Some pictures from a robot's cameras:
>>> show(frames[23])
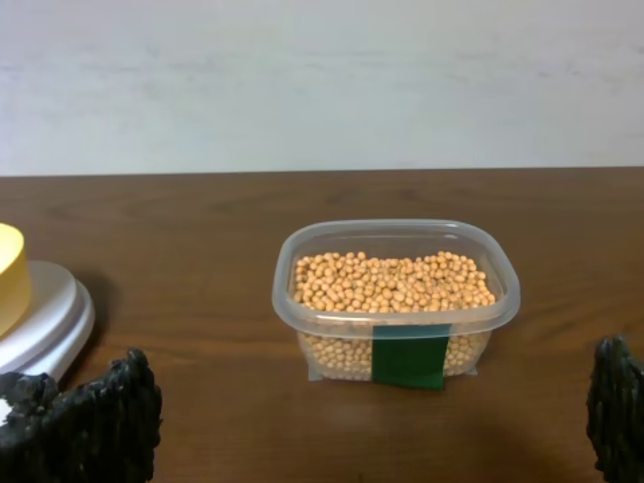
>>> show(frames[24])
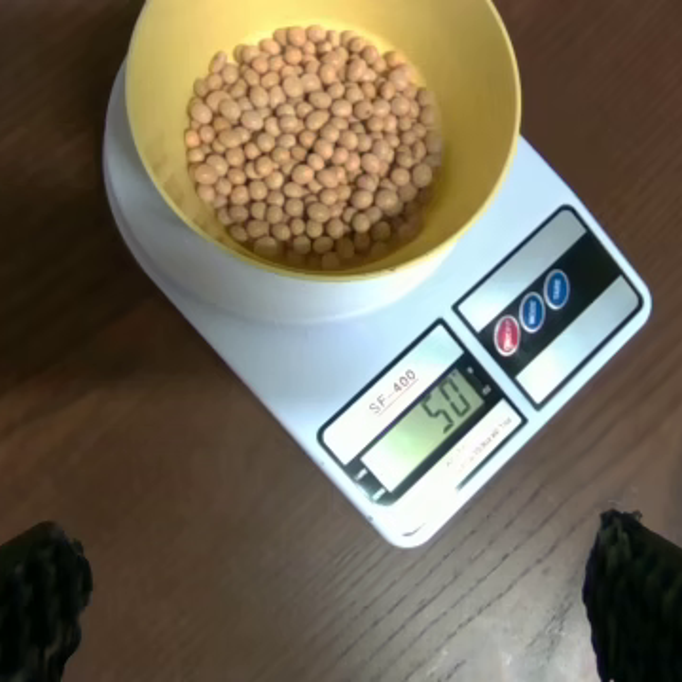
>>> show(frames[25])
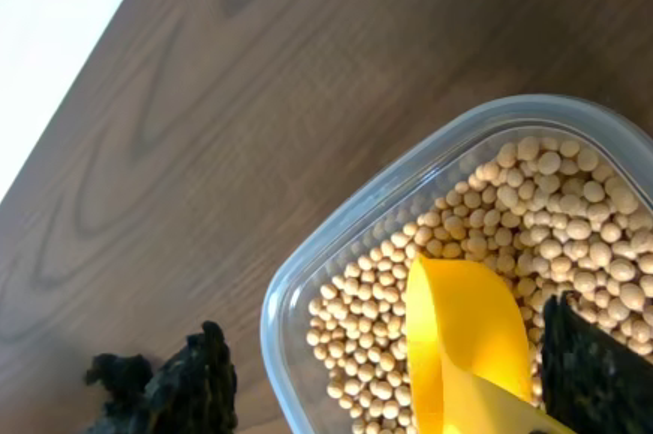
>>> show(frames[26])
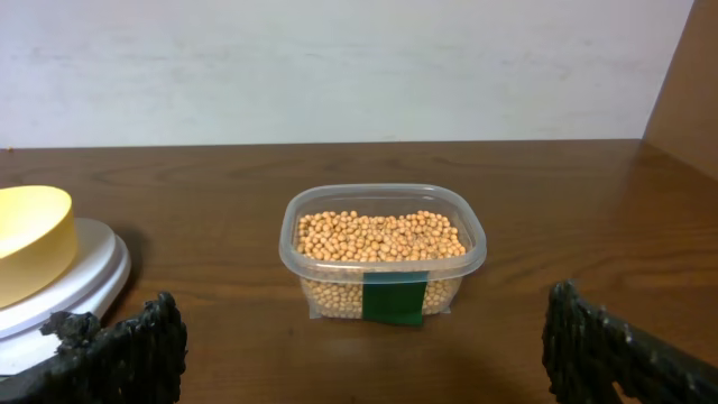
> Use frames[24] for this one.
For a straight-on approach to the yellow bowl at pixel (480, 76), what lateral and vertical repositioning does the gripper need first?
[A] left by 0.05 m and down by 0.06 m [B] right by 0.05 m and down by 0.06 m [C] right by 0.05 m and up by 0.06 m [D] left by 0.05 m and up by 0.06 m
[C]
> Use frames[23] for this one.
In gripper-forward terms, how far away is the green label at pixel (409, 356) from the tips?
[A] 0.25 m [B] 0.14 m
[B]
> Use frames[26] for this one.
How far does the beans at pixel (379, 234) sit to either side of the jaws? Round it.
right by 0.02 m
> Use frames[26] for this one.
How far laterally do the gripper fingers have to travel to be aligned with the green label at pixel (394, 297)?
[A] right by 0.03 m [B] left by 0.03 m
[A]
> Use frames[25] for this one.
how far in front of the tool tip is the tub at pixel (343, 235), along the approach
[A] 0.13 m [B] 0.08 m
[B]
